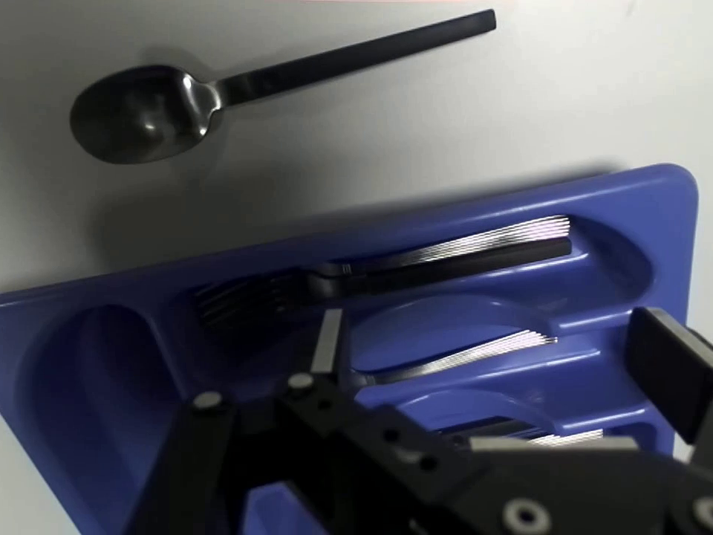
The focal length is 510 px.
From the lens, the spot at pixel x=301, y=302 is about twenty-seven centimetres away.
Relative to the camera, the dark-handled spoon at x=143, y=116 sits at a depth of twenty-three centimetres.
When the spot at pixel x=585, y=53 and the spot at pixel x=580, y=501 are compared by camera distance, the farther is the spot at pixel x=585, y=53.
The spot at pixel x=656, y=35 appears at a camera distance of twenty-three centimetres.
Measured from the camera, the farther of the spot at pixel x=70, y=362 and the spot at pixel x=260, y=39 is the spot at pixel x=70, y=362.
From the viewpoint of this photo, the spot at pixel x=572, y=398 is twenty-nine centimetres away.
